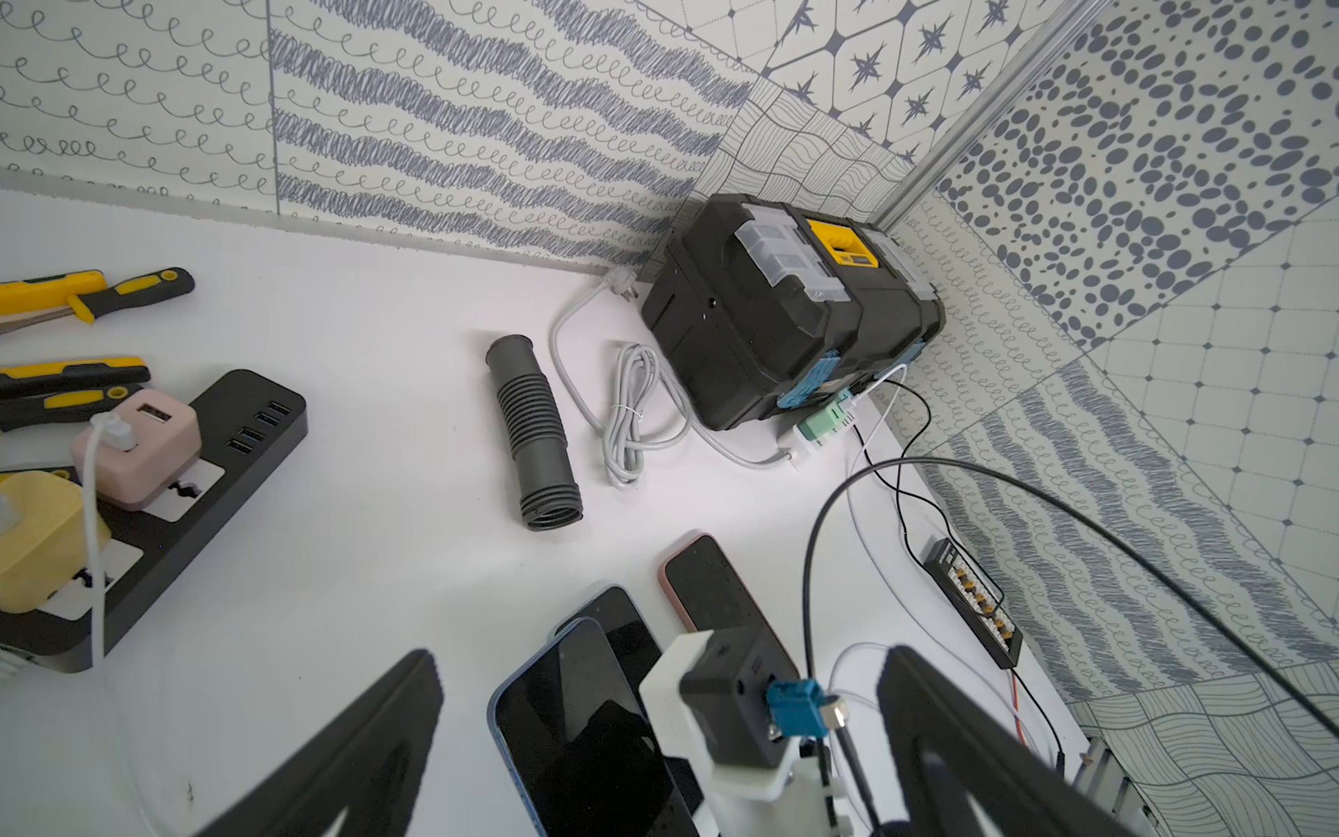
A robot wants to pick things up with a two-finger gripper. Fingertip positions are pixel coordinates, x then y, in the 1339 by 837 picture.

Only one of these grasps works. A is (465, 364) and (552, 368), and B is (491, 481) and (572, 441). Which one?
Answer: B

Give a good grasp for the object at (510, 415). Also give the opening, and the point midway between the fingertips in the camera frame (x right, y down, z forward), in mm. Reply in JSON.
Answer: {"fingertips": [[489, 447], [574, 458]], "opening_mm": 74, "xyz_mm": [-109, 36, 403]}

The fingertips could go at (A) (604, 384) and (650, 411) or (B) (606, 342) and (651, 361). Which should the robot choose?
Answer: A

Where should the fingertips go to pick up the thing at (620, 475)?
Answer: [[600, 405], [646, 431]]

